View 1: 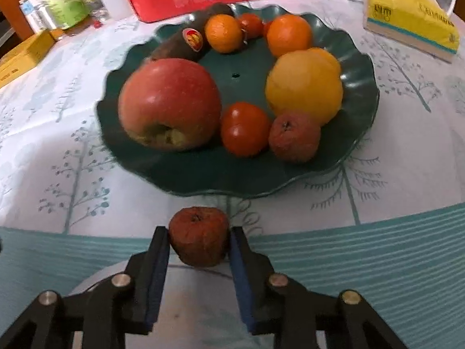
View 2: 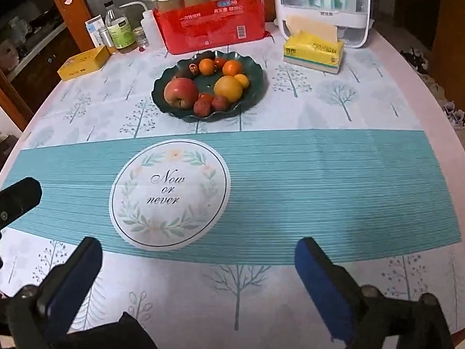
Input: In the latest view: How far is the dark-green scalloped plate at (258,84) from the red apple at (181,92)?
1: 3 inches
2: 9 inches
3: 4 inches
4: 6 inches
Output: 4: 6 inches
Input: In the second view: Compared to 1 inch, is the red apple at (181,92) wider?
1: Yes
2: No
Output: 1: Yes
